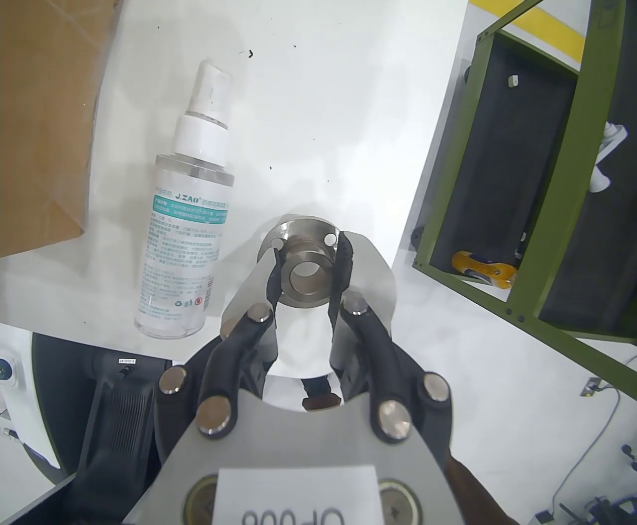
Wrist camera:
distance from camera to the surface at <469, 167>?
(A) 1864 mm (B) 1097 mm (C) 645 mm

(C) 645 mm

Which is closest to the camera between the surface at <98, 364> and the surface at <185, 53>?
(A) the surface at <98, 364> (B) the surface at <185, 53>

(B) the surface at <185, 53>

How much more distant than the surface at <561, 352> is the surface at <510, 435>?
(A) 1250 mm (B) 453 mm (C) 272 mm (D) 752 mm

(D) 752 mm

How far does the surface at <370, 40> lie from the point of view of this shot?
(A) 138 mm (B) 72 mm

(A) 138 mm

How far off is the surface at <109, 72> from whoever took this picture?
(A) 131 mm (B) 81 mm (C) 212 mm

(A) 131 mm

Measure the straight-line distance from the surface at <98, 364> to the surface at <109, 72>.
(A) 687 mm (B) 1477 mm

(A) 687 mm

